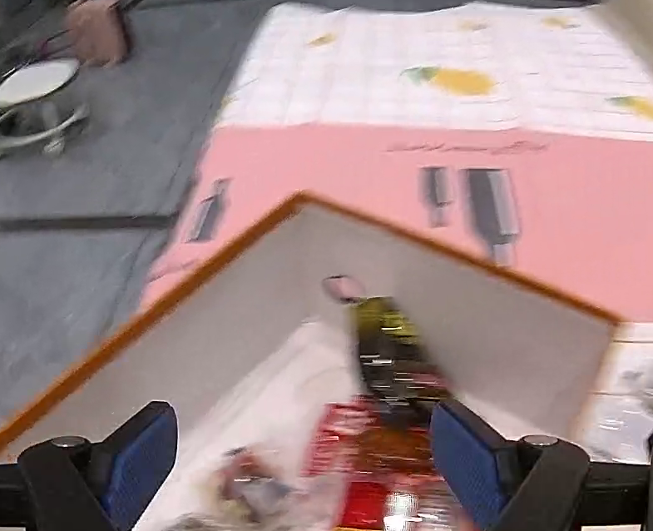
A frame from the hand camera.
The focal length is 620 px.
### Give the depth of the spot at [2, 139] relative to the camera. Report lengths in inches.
About 58.6 inches

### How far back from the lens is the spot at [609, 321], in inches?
About 11.6 inches

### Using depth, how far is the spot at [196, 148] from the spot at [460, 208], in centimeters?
About 104.0 centimeters

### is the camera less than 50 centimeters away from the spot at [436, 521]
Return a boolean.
True

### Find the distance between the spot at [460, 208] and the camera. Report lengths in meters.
About 0.561 meters

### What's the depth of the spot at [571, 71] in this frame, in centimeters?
About 79.0 centimeters

